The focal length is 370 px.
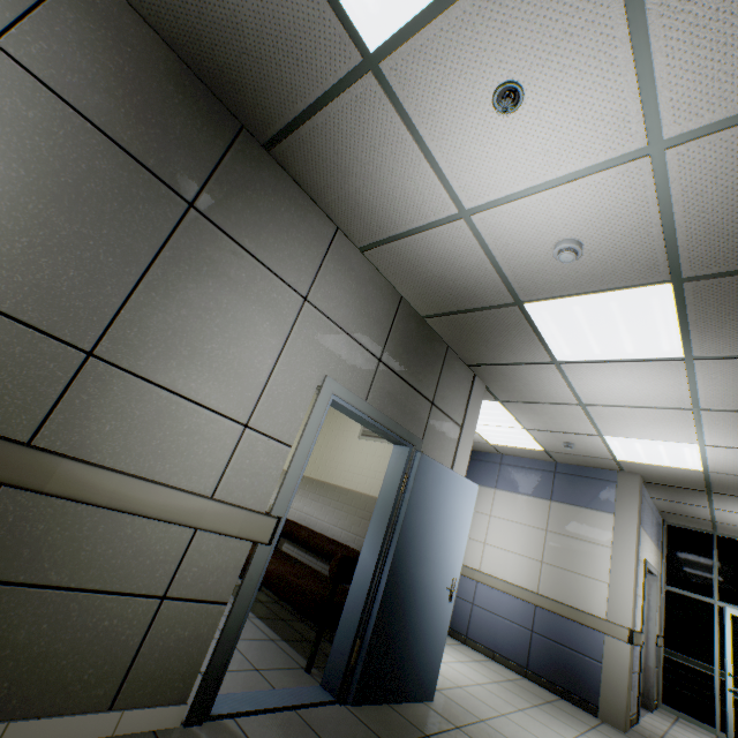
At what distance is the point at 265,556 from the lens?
2410mm

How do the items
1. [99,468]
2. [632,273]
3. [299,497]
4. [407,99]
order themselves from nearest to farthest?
[99,468] < [407,99] < [632,273] < [299,497]

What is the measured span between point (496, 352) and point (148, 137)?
333 cm

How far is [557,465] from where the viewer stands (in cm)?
659

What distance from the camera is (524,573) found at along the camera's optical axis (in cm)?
611

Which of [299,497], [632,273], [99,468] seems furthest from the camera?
[299,497]

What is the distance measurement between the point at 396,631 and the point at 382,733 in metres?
0.65

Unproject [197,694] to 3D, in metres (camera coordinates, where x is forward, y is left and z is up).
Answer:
(2.09, 0.97, -1.84)

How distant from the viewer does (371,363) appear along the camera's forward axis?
322 centimetres

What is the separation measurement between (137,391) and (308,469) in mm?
4015

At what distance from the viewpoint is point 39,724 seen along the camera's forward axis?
162 centimetres

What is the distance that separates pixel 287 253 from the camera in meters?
2.62

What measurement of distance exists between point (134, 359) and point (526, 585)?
6616 mm

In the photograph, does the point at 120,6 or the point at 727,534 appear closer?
the point at 120,6

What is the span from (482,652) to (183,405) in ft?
21.2

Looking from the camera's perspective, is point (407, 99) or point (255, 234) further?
point (255, 234)

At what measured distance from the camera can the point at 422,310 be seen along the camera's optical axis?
362 cm

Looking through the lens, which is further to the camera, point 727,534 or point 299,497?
point 727,534

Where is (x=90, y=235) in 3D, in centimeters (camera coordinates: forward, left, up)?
(180, 136, 65)

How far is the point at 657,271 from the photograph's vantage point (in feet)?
7.67

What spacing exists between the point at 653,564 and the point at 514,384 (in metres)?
5.37

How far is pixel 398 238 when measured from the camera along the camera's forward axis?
9.33 feet

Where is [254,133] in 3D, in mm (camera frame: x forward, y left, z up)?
(2391, 743, 1528)
